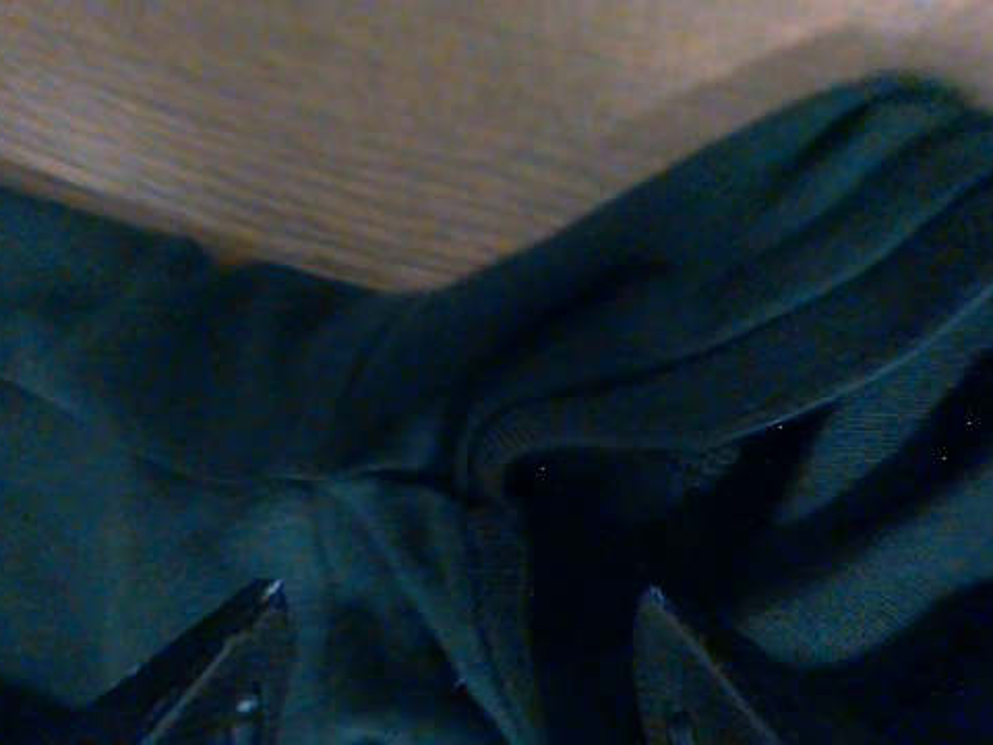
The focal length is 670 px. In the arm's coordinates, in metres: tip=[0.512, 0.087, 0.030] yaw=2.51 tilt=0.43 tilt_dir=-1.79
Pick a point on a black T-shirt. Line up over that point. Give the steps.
Black T-shirt: pixel (489, 414)
Spot straight below the gripper: (496, 542)
Error right in the picture ≈ 0.001 m
Error up in the picture ≈ 0.026 m
Picture right, in the arm's axes = (cos(yaw), sin(yaw)) = (cos(2.51), sin(2.51)) = (-0.807, 0.590)
Picture up, in the arm's axes = (-sin(yaw), cos(yaw)) = (-0.590, -0.807)
Move = error right · picture right + error up · picture up = 0.001 · (-0.807, 0.590) + 0.026 · (-0.590, -0.807) = (-0.016, -0.020) m
New position = tip + move = (0.512, 0.087) + (-0.016, -0.020) = (0.496, 0.067) m
Distance to move = √((-0.016)² + (-0.020)²) = 0.026 m
Lined up already (within 0.02 m)? 0.026 ≥ 0.02, so no
